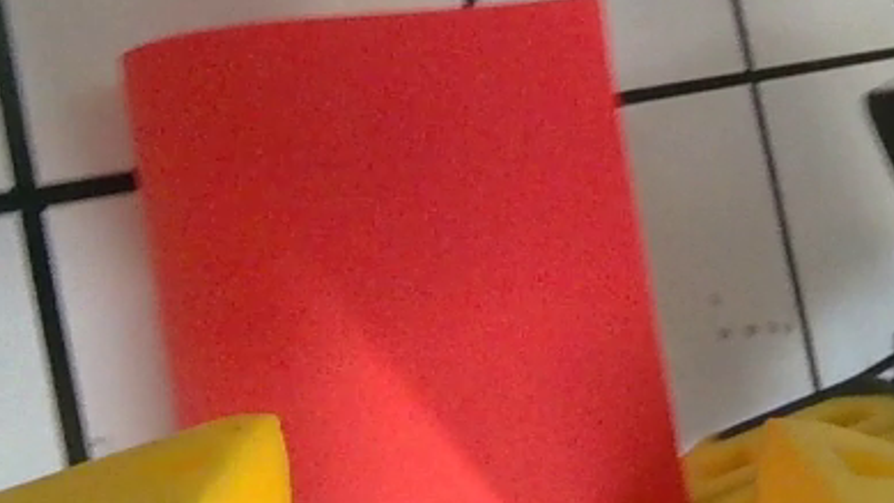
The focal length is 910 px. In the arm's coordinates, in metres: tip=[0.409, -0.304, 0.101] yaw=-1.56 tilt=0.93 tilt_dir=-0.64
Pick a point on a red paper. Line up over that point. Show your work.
Red paper: at (389, 200)
Where the gripper would land: (199, 413)
Error right in the image: about 0.015 m
Error up in the image: about 0.035 m
Image right, in the arm's axes = (cos(yaw), sin(yaw)) = (cos(-1.56), sin(-1.56)) = (0.011, -1.000)
Image up, in the arm's axes = (-sin(yaw), cos(yaw)) = (1.000, 0.011)
Move = error right * image right + error up * image up = 0.015 * (0.011, -1.000) + 0.035 * (1.000, 0.011) = (0.035, -0.015) m
Target = tip + move = (0.409, -0.304) + (0.035, -0.015) = (0.444, -0.319) m
Distance to move = sqrt(0.035^2 + (-0.015)^2) = 0.038 m
Already lined up (within 0.02 m)? 0.038 >= 0.02, so no
